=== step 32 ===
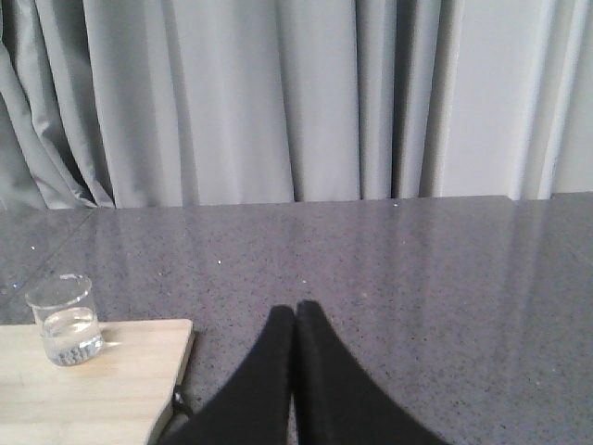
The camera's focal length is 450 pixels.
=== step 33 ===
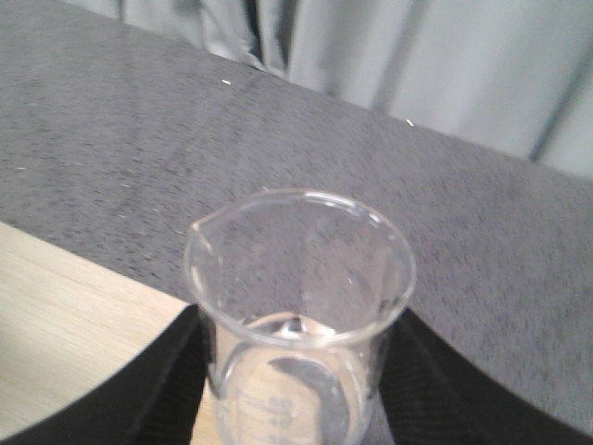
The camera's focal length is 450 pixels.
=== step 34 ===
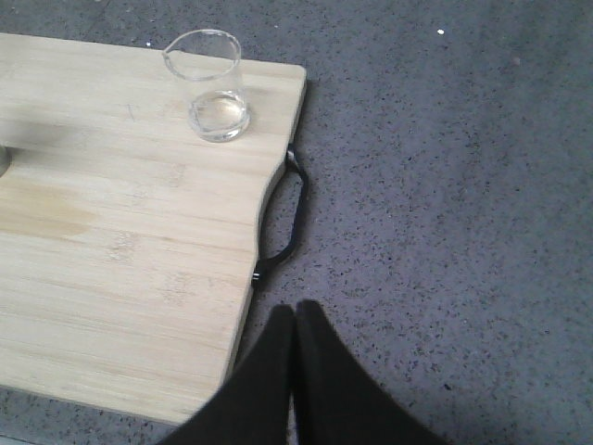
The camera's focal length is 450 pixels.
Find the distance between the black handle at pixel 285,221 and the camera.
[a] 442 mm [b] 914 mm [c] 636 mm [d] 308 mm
[d]
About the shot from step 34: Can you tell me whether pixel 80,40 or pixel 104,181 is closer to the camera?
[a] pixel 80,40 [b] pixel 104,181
[b]
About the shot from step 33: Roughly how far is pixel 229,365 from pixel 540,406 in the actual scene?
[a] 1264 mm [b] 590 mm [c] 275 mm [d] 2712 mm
[c]
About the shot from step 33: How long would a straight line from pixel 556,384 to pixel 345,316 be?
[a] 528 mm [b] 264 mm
[b]
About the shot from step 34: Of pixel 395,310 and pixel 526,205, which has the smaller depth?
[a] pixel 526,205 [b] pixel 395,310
[b]
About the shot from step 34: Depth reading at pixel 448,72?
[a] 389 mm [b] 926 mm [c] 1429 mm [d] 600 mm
[a]
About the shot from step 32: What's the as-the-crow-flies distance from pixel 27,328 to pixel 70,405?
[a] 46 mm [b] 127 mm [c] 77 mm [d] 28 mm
[b]
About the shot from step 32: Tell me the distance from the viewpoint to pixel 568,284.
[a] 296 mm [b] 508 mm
[b]
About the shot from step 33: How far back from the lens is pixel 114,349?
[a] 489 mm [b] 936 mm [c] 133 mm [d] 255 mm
[d]
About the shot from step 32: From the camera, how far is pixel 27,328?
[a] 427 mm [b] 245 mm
[a]
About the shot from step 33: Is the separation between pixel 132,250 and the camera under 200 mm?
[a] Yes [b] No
[b]
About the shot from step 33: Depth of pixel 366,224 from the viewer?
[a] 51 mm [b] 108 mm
[b]
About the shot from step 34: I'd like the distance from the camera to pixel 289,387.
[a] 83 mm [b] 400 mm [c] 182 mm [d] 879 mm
[a]
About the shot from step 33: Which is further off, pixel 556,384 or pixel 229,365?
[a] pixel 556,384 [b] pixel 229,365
[a]
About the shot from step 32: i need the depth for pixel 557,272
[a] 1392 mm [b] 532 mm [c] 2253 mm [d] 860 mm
[b]
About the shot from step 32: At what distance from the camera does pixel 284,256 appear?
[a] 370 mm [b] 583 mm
[b]
